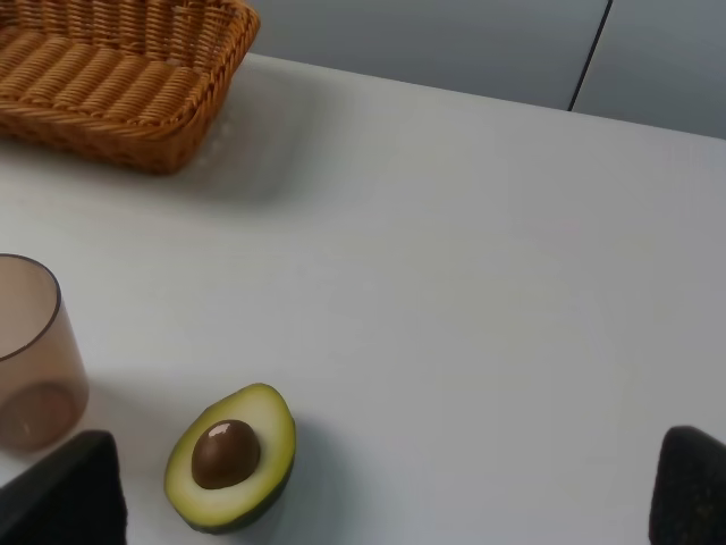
| sensor-to-point at [116, 308] distance | 45 centimeters |
| sensor-to-point at [470, 492] distance | 40 centimeters |
| sensor-to-point at [521, 30] distance | 69 centimeters |
| sensor-to-point at [134, 69] distance | 60 centimeters |
| sensor-to-point at [102, 253] distance | 48 centimeters |
| sensor-to-point at [338, 160] distance | 57 centimeters |
